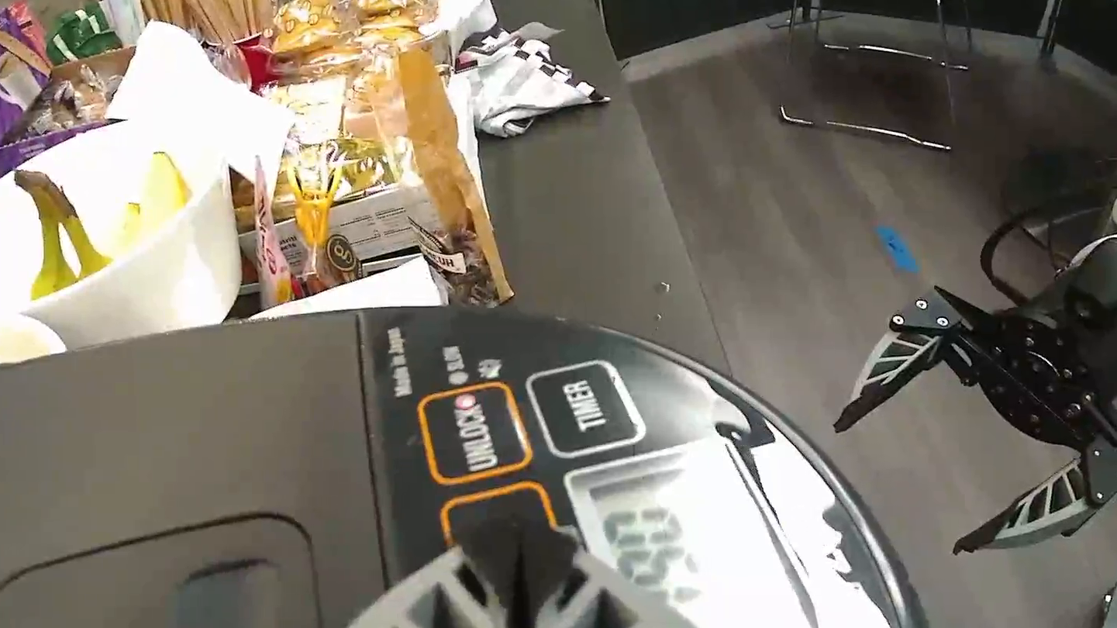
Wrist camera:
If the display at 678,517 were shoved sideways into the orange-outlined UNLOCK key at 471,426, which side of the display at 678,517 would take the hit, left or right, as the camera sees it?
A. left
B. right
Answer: A
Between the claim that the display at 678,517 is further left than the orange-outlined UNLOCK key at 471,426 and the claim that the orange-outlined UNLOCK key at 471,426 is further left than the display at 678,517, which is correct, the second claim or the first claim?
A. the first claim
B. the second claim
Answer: B
